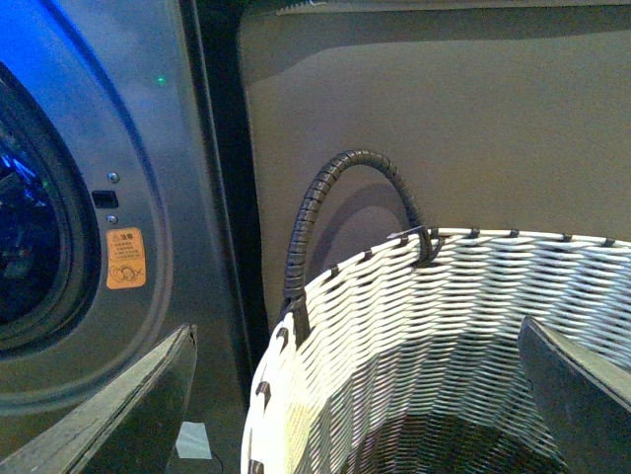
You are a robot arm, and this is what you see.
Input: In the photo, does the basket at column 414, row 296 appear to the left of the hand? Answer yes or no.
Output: no
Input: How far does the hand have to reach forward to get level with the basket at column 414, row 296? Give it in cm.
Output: 19.9
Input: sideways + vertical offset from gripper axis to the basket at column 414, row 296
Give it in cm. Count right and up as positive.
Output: (7.8, -14.5)
